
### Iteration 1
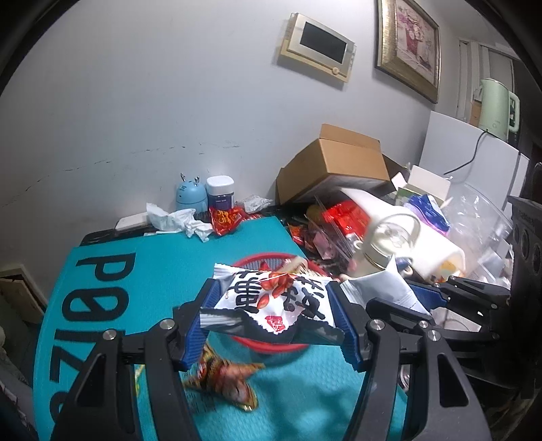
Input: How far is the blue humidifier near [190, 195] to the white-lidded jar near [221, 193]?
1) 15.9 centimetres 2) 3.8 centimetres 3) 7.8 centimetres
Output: 3
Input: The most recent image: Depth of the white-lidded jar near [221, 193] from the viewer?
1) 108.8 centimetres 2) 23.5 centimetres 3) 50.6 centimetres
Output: 3
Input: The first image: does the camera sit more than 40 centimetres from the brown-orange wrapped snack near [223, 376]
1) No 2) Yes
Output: 1

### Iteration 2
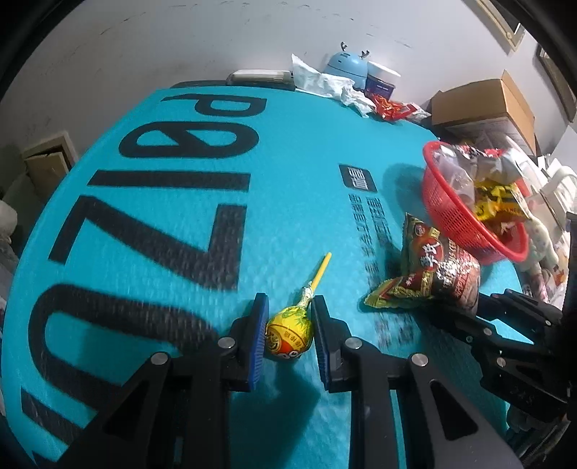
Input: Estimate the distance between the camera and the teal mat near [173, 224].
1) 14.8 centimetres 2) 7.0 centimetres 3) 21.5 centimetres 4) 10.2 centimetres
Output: 1
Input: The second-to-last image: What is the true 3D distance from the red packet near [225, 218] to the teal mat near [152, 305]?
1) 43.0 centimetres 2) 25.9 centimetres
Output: 2
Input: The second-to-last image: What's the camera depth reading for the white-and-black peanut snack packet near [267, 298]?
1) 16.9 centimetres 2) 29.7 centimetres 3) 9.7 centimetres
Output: 3
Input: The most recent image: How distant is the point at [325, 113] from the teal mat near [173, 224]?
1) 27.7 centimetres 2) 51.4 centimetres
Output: 1
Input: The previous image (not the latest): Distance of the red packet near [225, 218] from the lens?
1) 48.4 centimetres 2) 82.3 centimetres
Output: 1
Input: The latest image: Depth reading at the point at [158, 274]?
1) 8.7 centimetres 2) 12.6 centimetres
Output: 2
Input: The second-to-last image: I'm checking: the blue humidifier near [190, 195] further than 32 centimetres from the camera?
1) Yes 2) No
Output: 1
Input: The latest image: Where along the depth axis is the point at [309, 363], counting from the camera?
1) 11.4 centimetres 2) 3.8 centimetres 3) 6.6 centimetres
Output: 1
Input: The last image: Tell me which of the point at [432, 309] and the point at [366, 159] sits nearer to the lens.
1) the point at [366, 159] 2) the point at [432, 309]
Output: 2
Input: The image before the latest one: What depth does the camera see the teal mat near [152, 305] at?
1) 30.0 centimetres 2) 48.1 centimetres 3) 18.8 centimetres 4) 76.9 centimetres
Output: 1
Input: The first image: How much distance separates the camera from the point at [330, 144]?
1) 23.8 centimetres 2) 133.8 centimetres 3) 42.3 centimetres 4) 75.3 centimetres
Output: 3
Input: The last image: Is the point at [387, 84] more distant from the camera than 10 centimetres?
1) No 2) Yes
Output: 2
